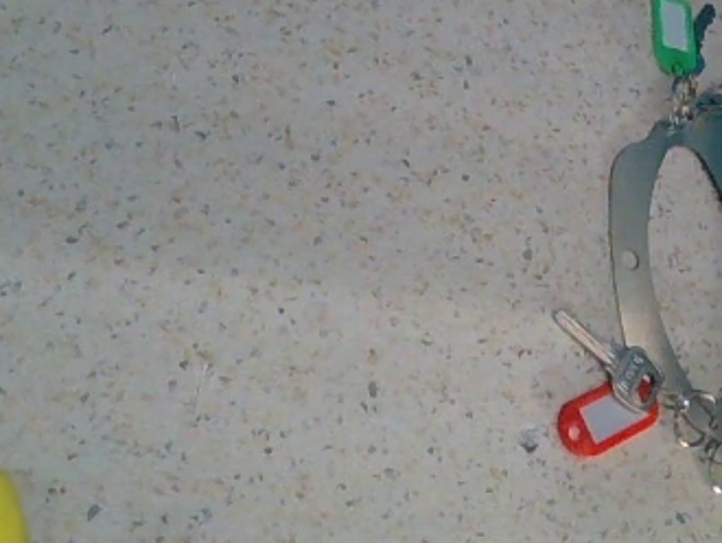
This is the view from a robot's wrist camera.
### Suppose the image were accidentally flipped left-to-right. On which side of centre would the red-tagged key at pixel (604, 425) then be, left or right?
left

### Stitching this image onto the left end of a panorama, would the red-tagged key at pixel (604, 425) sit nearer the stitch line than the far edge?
yes

